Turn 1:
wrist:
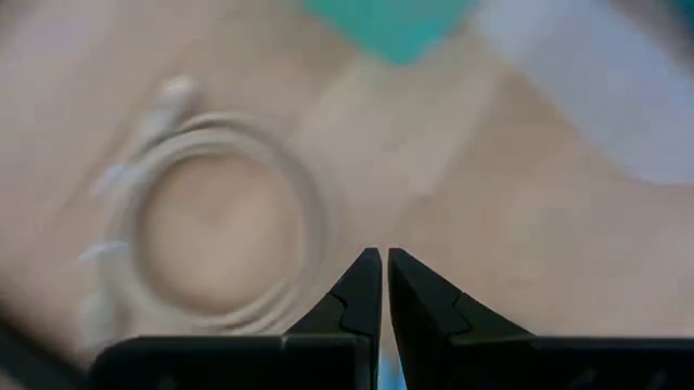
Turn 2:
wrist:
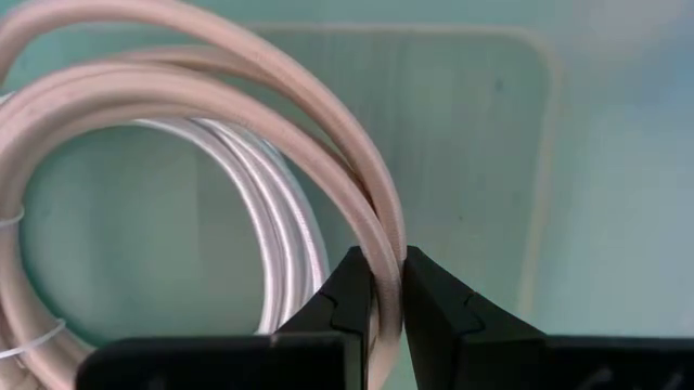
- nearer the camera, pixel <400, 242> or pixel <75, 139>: pixel <400, 242>
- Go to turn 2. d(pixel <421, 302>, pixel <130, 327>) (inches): 4.8
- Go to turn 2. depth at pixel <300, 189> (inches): 4.6
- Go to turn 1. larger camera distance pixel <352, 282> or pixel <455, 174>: pixel <455, 174>
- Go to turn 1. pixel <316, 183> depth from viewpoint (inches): 8.9
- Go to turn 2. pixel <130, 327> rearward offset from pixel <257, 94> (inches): 1.2
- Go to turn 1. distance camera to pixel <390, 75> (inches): 9.3
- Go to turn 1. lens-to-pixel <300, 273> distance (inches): 8.9
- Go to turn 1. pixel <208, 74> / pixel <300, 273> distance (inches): 5.6
